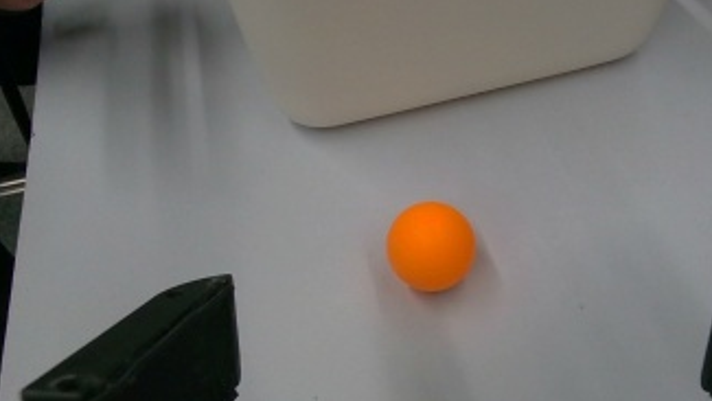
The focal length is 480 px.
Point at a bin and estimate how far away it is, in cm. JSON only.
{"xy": [441, 47], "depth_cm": 24.7}
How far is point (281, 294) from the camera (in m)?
0.228
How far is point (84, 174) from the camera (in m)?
0.272
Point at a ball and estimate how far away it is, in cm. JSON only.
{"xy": [430, 246], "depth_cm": 19.9}
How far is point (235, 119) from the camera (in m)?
0.290
